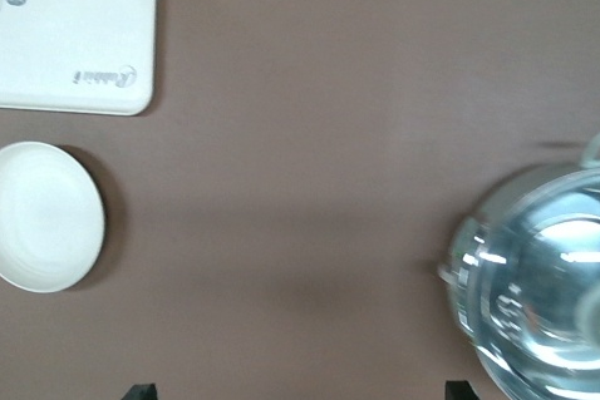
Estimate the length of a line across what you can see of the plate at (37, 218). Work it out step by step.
Actual span ≈ 20.1 cm
Opposite edges: (36, 142), (36, 291)
Span in pixels = 291 - 142 = 149 px
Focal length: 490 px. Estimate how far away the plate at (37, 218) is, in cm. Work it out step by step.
Distance from the camera = focal length * actual span / span in pixels = 490 * 20.1 / 149 = 66.1 cm
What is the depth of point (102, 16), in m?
0.60
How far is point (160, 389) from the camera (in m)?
0.65
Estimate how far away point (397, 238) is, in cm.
56.9
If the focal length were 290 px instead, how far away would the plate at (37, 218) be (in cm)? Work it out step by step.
Distance from the camera = focal length * actual span / span in pixels = 290 * 20.1 / 149 = 39.1 cm
